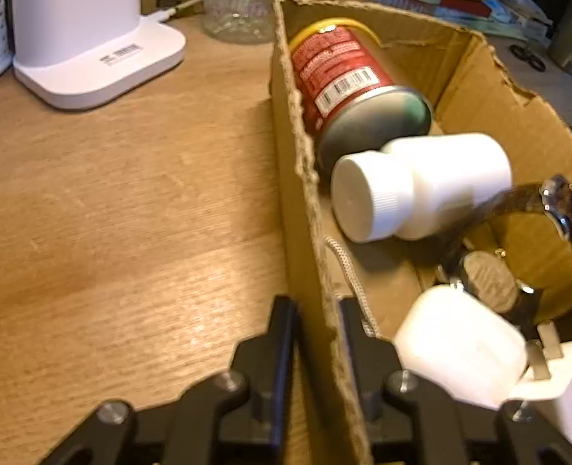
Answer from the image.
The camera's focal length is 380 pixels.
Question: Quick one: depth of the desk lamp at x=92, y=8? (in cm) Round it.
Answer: approx. 18 centimeters

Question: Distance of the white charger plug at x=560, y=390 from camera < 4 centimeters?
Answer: nope

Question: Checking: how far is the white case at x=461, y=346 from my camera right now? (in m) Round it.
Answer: approx. 0.11 meters

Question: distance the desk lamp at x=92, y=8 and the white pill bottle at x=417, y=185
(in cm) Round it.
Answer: approx. 21 centimeters

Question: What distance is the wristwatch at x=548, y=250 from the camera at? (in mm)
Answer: approx. 141 millimeters

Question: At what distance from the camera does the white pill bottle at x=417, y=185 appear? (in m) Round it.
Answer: approx. 0.13 meters

